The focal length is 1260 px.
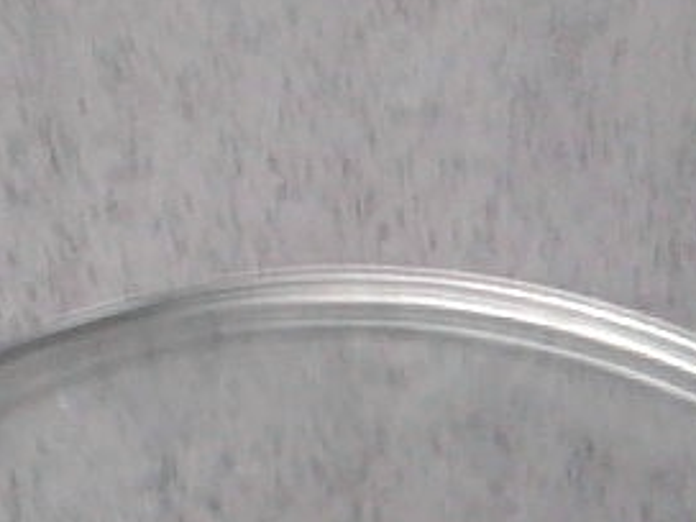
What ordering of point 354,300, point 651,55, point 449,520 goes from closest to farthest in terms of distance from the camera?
point 449,520
point 354,300
point 651,55

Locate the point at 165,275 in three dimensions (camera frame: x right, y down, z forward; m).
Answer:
(-0.039, 0.003, 0.272)

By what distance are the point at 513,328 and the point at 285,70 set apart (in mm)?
106

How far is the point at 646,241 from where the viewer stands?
0.935 feet

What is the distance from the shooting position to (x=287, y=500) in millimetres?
227

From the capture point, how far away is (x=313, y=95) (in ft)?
1.06

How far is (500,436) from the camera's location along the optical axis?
0.24 meters

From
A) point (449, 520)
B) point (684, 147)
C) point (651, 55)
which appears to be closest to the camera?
point (449, 520)

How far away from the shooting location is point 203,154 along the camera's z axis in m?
0.30

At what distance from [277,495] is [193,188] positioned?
0.09 m

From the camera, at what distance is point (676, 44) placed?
1.133 ft

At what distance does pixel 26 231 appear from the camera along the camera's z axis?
282 millimetres

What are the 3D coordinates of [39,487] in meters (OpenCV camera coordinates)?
(-0.056, 0.041, 0.228)

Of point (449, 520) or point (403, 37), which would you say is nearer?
point (449, 520)

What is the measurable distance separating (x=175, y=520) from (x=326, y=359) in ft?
0.16

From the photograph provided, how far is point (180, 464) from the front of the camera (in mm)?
232

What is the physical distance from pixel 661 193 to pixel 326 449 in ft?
0.37

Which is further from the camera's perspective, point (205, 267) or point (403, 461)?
point (205, 267)

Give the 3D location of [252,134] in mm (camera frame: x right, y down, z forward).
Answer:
(-23, -31, 309)

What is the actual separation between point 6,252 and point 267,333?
6.3 centimetres

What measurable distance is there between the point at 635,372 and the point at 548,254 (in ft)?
0.12

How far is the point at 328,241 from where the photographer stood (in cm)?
28.1

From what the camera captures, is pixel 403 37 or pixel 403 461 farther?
pixel 403 37
